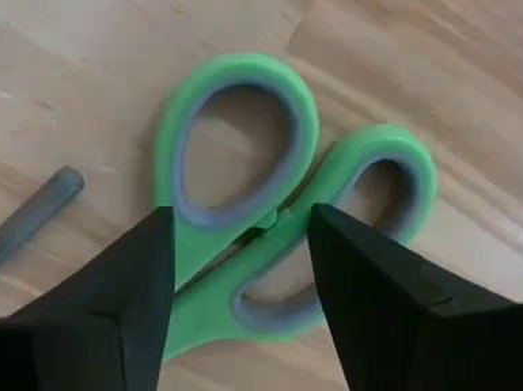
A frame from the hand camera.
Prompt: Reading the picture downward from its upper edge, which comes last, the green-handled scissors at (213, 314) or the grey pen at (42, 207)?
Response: the green-handled scissors

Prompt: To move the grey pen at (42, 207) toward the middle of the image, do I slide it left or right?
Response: right

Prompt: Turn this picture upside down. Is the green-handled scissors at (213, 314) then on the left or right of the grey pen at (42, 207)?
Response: left

